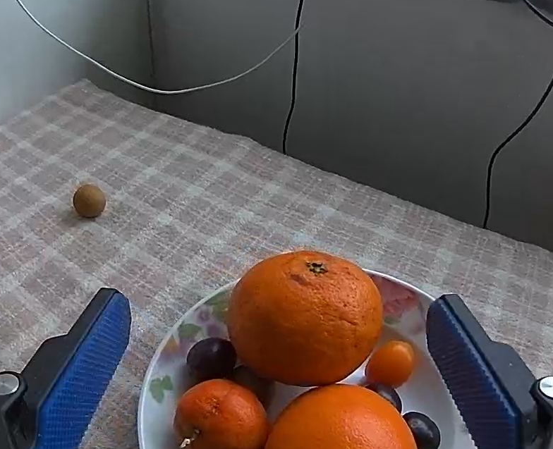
Depth of the point at (206, 160) from the viewer? Answer in m. -> 0.372m
Quick check: how far is the flowered white plate located at (159, 416) from the mandarin located at (221, 423)? Answer in m. -> 0.039m
Of the kumquat located at (390, 364) and the flowered white plate located at (159, 416), which one is farther from the camera? -> the kumquat
The mandarin located at (221, 423) is how far from the camera? Answer in m. -> 0.162m
Checking: how far is the point at (506, 126) from my camera right now? Answer in m. -> 0.374m
For this image, determine the depth of the point at (536, 134). Answer in m. -> 0.362m
Checking: how far is the point at (547, 2) from my camera right now? Answer in m. -> 0.291m
